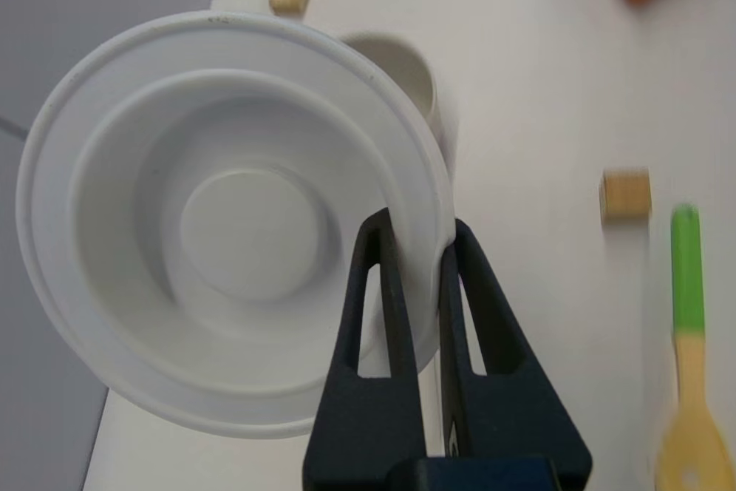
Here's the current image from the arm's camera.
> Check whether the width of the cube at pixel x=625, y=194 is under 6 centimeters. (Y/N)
Y.
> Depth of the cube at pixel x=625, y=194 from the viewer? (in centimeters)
30.9 centimeters.
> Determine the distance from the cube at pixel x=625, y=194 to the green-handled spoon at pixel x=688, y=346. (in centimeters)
10.0 centimeters.
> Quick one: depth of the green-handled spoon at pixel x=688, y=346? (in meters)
0.276 meters.
